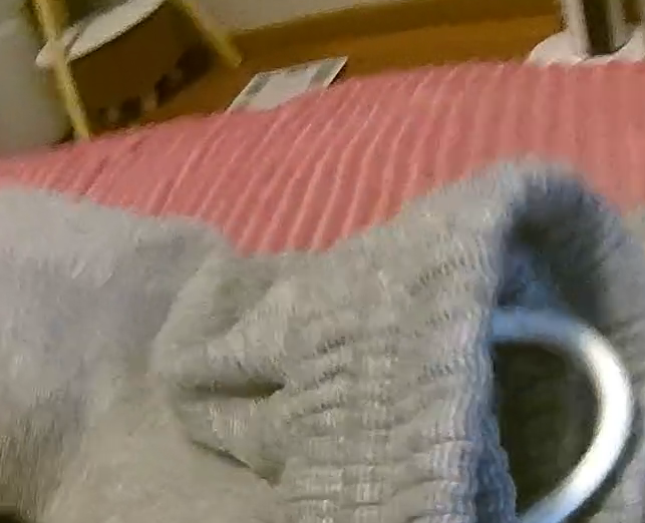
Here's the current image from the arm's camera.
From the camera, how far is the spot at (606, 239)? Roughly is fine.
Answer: About 5 in.
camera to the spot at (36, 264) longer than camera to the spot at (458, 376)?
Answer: Yes.
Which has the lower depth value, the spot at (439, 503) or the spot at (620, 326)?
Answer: The spot at (439, 503).
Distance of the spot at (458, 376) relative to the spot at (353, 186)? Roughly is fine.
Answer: About 10 in.
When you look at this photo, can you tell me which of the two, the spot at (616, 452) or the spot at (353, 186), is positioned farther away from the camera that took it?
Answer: The spot at (353, 186).
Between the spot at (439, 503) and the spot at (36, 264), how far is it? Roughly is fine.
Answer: About 8 in.
